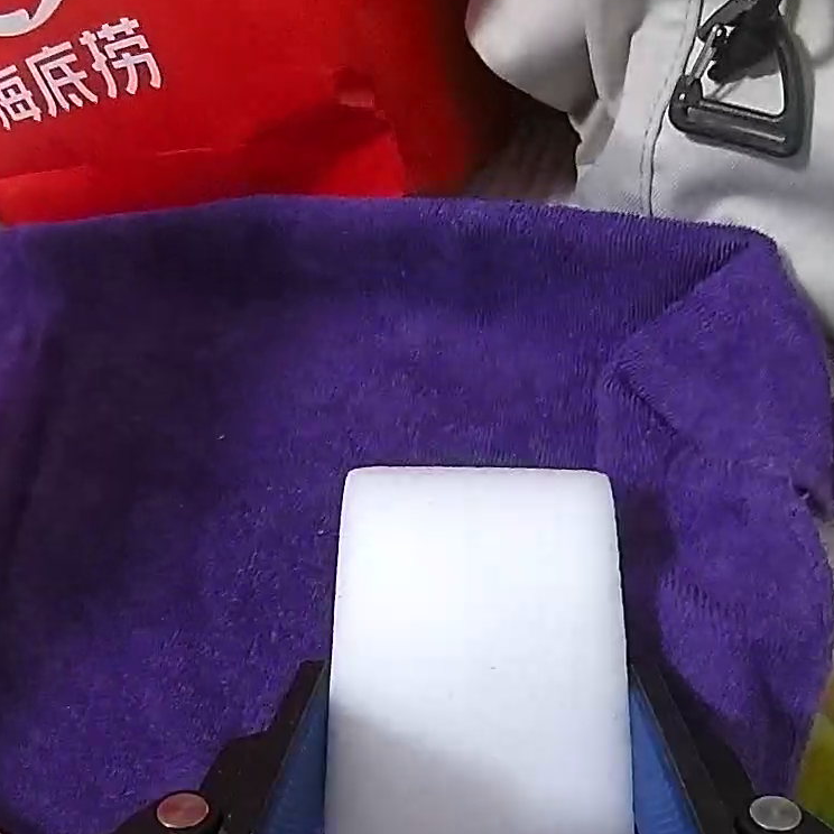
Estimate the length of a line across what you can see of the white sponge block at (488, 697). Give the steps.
Physical size ~ 4.9 cm
Endpoints: (331, 697), (627, 697)
Size in pixels = 627 - 331 = 296 px
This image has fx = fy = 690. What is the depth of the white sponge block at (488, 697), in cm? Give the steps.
Depth = focal length * physical size / size in pixels = 690 * 4.9 / 296 = 11.4 cm
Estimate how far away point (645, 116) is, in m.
0.148
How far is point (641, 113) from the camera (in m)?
0.149
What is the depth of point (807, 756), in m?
0.133
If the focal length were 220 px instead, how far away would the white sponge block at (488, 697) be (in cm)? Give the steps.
Depth = focal length * physical size / size in pixels = 220 * 4.9 / 296 = 3.6 cm
